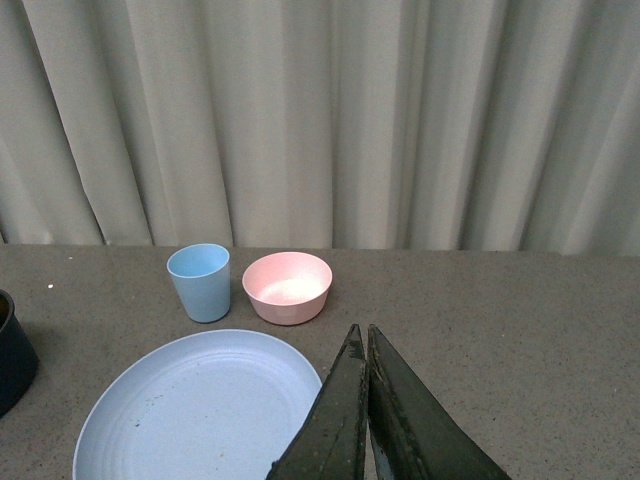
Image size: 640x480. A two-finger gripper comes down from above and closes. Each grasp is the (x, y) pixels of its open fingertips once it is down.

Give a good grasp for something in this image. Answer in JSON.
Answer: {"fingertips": [[167, 296], [238, 284]]}

